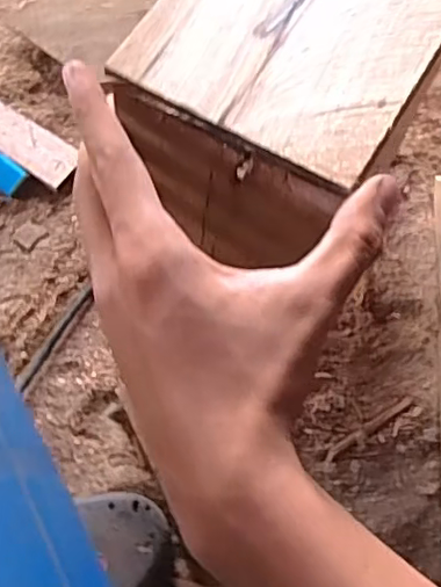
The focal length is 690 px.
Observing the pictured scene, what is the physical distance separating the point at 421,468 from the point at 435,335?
0.310 feet

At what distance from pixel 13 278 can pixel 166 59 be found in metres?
0.261

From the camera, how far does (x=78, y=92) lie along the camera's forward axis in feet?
0.896

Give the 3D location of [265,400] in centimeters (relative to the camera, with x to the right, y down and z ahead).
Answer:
(1.5, 3.7, 24.0)

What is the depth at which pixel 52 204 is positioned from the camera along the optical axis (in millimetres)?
518

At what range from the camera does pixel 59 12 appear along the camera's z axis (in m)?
0.562

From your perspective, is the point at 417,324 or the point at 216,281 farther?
the point at 417,324

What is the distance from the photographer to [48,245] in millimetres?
504

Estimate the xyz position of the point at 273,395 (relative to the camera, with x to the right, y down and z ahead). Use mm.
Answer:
(18, 35, 241)

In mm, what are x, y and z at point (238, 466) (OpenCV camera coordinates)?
(6, 58, 233)

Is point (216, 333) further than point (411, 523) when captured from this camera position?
No

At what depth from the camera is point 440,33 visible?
11.64 inches

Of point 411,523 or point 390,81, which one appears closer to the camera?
point 390,81

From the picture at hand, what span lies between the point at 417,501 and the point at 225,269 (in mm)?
286

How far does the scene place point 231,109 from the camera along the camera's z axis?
27.6 centimetres

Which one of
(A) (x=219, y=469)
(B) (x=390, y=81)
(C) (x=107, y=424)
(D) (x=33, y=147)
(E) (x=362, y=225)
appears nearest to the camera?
(A) (x=219, y=469)

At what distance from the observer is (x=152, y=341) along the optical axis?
24.7cm

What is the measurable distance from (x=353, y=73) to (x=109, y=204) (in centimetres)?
11.6

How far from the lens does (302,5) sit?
0.978ft

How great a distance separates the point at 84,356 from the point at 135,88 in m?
0.248

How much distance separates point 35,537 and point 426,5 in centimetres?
29.3

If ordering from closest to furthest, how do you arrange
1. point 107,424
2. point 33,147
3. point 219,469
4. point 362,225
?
1. point 219,469
2. point 362,225
3. point 107,424
4. point 33,147

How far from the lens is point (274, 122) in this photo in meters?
0.274
